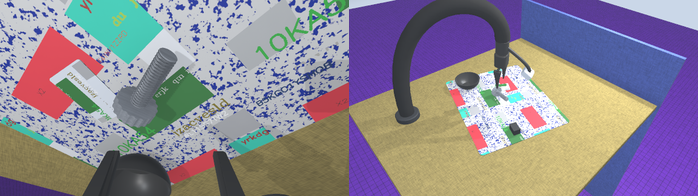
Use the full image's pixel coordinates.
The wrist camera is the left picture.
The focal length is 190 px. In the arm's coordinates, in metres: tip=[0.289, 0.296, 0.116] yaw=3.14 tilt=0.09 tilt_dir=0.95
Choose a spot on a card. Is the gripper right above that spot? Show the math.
Card: pixel (86, 90)
Spot straight below the gripper: (175, 67)
Error right in the image ≈ -0.109 m
Error up in the image ≈ -0.035 m
Image right, in the arm's axes = (cos(yaw), sin(yaw)) = (cos(3.14), sin(3.14)) = (-1.000, 0.002)
Image up, in the arm's axes = (-sin(yaw), cos(yaw)) = (-0.002, -1.000)
Move = error right · image right + error up · image up = -0.109 · (-1.000, 0.002) + (-0.035) · (-0.002, -1.000) = (0.109, 0.035) m
New position = tip + move = (0.289, 0.296) + (0.109, 0.035) = (0.398, 0.331) m
Distance to move = √(0.109² + 0.035²) = 0.114 m
Lined up (within 0.02 m)? 0.114 ≥ 0.02, so no
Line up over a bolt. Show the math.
Bolt: pixel (138, 102)
Spot straight below the gripper: (175, 67)
Error right in the image ≈ -0.037 m
Error up in the image ≈ -0.024 m
Image right, in the arm's axes = (cos(yaw), sin(yaw)) = (cos(3.14), sin(3.14)) = (-1.000, 0.002)
Image up, in the arm's axes = (-sin(yaw), cos(yaw)) = (-0.002, -1.000)
Move = error right · image right + error up · image up = -0.037 · (-1.000, 0.002) + (-0.024) · (-0.002, -1.000) = (0.037, 0.024) m
New position = tip + move = (0.289, 0.296) + (0.037, 0.024) = (0.326, 0.320) m
Distance to move = √(0.037² + 0.024²) = 0.044 m
Lined up to begin with (within 0.02 m)? 0.044 ≥ 0.02, so no
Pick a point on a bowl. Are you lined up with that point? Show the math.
Bowl: pixel (140, 179)
Spot straight below the gripper: (175, 67)
Error right in the image ≈ -0.061 m
Error up in the image ≈ -0.225 m
Image right, in the arm's axes = (cos(yaw), sin(yaw)) = (cos(3.14), sin(3.14)) = (-1.000, 0.002)
Image up, in the arm's axes = (-sin(yaw), cos(yaw)) = (-0.002, -1.000)
Move = error right · image right + error up · image up = -0.061 · (-1.000, 0.002) + (-0.225) · (-0.002, -1.000) = (0.061, 0.225) m
New position = tip + move = (0.289, 0.296) + (0.061, 0.225) = (0.350, 0.521) m
Distance to move = √(0.061² + 0.225²) = 0.233 m
Lined up (within 0.02 m)? 0.233 ≥ 0.02, so no
